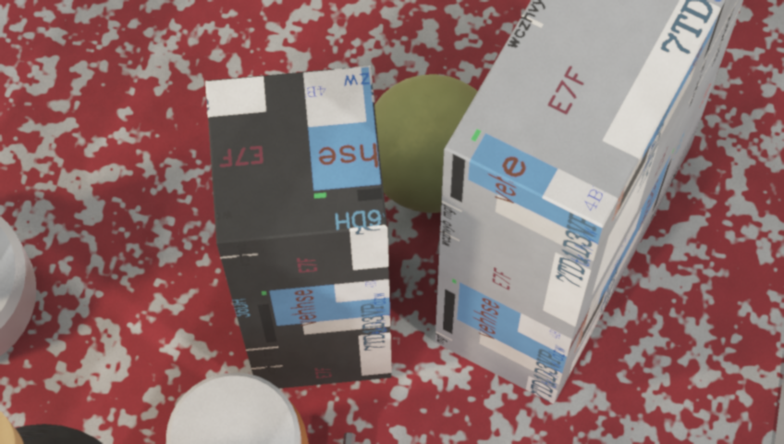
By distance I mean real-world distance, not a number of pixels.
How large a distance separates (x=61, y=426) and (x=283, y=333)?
0.145 m

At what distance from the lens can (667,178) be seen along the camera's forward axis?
0.874m

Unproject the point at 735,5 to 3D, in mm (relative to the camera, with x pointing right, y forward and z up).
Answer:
(139, 748, 88)

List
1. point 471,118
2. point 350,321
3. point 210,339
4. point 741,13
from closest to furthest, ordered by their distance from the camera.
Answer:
point 471,118 < point 350,321 < point 210,339 < point 741,13

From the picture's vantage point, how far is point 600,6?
688 millimetres

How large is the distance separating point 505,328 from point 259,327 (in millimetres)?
109

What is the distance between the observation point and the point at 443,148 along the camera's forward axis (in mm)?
856

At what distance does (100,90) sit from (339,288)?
244 millimetres

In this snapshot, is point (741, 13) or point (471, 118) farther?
point (741, 13)

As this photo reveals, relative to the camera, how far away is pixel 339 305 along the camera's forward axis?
0.773m

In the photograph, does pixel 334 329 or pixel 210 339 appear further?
pixel 210 339

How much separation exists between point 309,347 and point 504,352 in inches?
3.59

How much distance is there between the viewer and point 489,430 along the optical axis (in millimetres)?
872

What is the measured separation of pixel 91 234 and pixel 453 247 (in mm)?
232

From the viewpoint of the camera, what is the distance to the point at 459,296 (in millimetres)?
806

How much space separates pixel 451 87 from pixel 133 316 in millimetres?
190

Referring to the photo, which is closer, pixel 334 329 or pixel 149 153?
pixel 334 329

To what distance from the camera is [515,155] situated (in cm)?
66.6

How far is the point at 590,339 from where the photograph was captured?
0.887 m

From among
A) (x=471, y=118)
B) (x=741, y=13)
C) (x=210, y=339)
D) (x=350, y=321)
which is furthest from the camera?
(x=741, y=13)

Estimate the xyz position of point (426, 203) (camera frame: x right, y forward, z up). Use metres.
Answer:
(0.016, 0.873, 0.009)

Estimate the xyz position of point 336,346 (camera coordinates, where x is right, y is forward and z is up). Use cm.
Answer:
(-2.5, 82.5, -5.6)

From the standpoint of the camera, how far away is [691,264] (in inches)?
35.47
